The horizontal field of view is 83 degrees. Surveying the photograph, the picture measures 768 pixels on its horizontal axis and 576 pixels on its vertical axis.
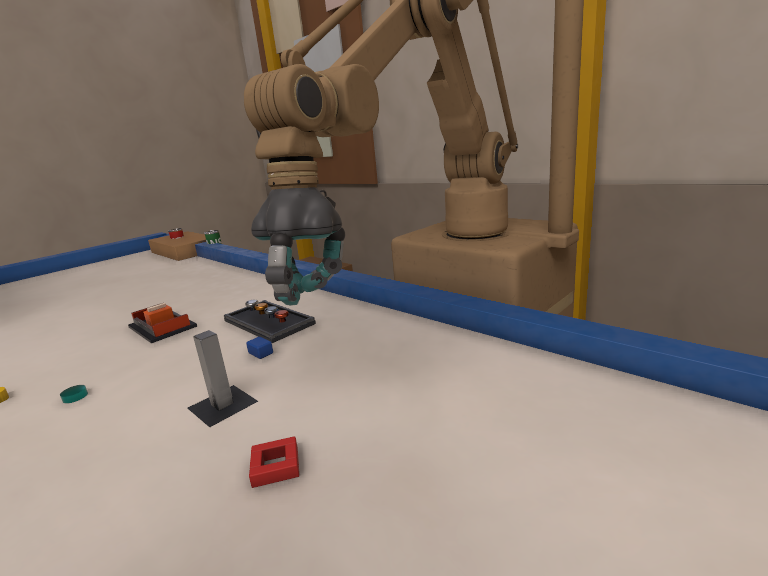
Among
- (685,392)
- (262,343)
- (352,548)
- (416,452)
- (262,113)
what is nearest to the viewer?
(352,548)

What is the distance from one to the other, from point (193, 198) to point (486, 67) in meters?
2.822

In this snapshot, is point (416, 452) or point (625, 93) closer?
point (416, 452)

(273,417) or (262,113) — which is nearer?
(262,113)

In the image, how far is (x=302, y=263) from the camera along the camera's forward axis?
134.5 centimetres

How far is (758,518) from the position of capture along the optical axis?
1.443 ft

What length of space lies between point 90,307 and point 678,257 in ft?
8.128

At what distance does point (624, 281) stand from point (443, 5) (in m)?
2.062

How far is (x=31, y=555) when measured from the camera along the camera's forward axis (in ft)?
1.576

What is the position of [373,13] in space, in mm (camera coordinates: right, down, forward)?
(-72, -1878, 2973)

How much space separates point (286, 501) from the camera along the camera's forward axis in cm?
51.9

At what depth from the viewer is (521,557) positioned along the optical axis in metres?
0.424

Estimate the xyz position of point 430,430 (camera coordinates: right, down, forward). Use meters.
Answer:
(0.066, 0.202, 0.617)

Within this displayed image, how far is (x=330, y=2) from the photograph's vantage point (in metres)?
3.087

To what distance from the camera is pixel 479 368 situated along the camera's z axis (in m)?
0.762

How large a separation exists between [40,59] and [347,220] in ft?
8.087

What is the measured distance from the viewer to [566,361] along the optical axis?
0.756m

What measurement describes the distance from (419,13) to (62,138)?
358.8 centimetres

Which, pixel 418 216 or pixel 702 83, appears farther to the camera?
pixel 418 216

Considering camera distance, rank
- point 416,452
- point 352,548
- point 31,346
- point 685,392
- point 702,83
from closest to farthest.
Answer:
point 352,548
point 416,452
point 685,392
point 31,346
point 702,83

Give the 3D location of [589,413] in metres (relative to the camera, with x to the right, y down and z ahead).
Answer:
(0.293, 0.179, 0.619)

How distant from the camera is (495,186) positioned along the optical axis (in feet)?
3.356

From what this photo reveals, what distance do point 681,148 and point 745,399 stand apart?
72.78 inches
